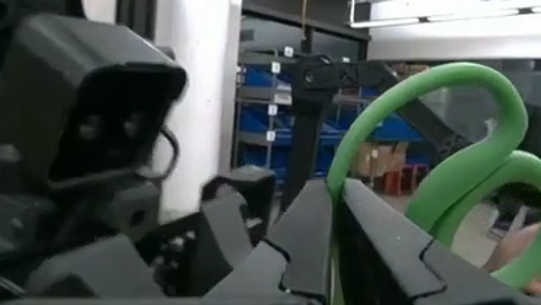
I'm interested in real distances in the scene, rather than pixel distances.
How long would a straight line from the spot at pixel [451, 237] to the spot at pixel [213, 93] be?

151.4 inches

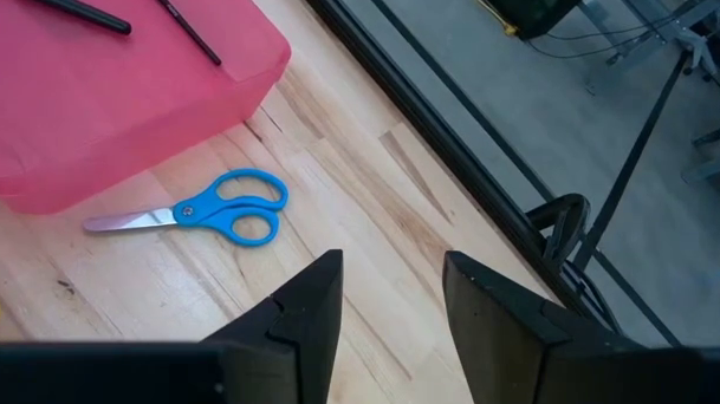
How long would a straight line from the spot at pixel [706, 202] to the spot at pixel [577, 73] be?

51.7 inches

